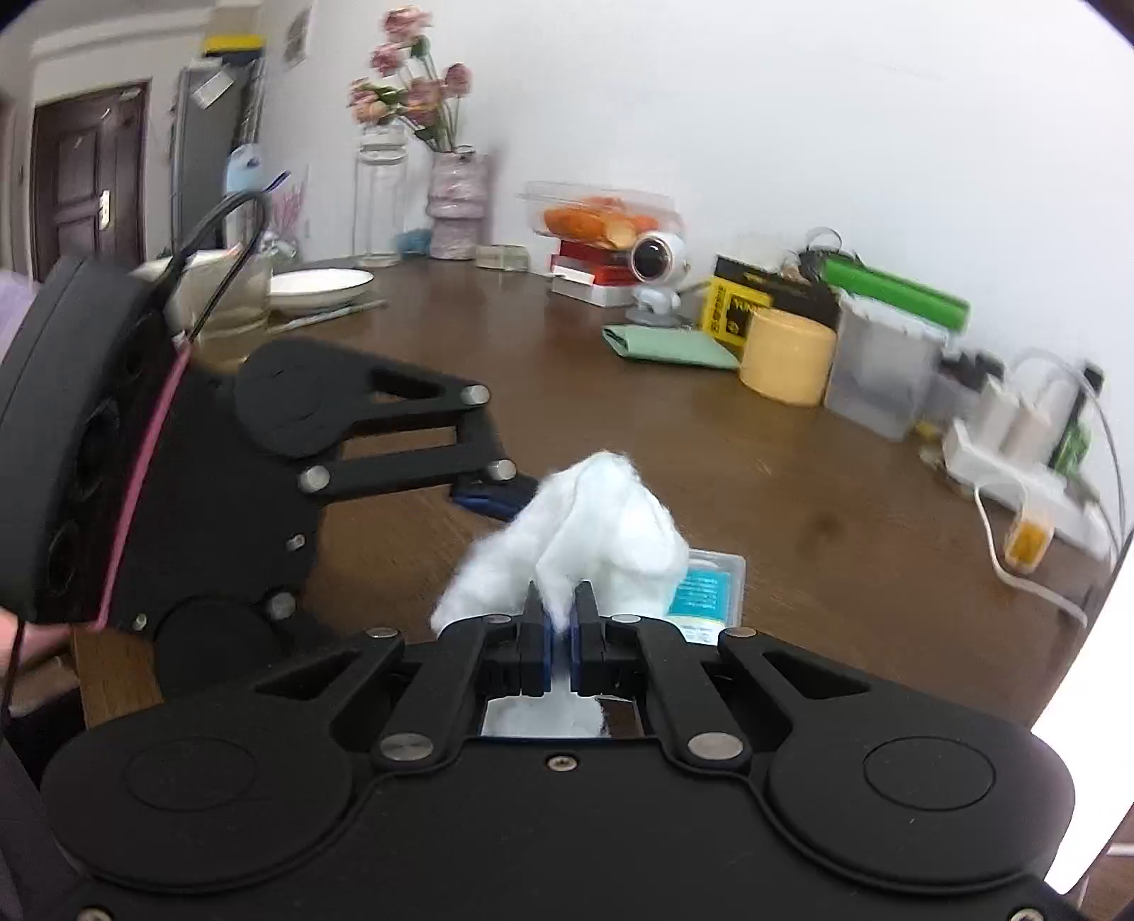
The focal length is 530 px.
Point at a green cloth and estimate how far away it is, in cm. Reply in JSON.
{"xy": [647, 343], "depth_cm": 56.0}
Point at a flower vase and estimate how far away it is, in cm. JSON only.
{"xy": [458, 181], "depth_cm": 95.8}
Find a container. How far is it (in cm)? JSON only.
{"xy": [887, 353], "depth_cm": 43.2}
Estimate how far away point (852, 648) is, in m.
0.216
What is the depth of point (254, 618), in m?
0.126
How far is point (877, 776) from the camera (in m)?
0.041
